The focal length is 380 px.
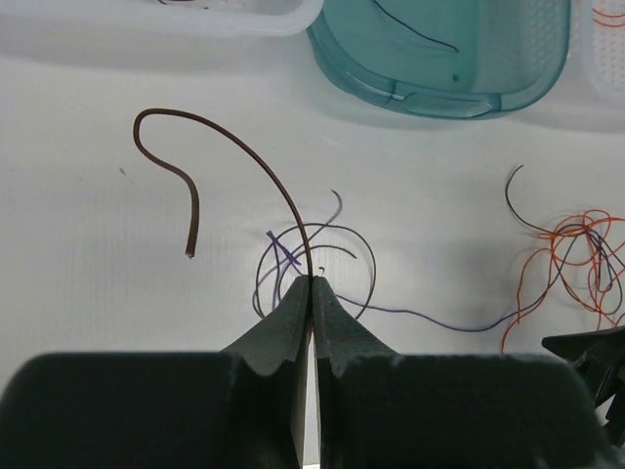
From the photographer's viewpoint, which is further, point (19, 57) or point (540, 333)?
point (540, 333)

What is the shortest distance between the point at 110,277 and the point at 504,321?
1.323 feet

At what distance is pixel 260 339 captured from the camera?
0.086 m

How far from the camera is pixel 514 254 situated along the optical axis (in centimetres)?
42.0

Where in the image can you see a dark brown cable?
(245, 147)

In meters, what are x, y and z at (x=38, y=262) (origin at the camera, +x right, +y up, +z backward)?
(-0.217, -0.017, -0.319)

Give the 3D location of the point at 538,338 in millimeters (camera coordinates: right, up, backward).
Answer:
(273, -110, -428)

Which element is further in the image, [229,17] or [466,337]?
[466,337]

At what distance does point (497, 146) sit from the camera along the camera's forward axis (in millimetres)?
416

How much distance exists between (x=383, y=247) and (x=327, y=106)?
0.494 ft

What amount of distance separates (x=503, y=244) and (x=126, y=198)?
0.387 meters

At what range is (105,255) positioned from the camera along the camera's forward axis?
330 millimetres

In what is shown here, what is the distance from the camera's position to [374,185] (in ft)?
1.258

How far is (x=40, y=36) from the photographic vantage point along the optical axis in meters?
0.321

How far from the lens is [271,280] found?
0.361 metres

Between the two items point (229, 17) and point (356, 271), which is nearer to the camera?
point (229, 17)

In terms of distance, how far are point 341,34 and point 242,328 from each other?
0.298 metres

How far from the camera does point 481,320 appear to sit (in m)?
0.411
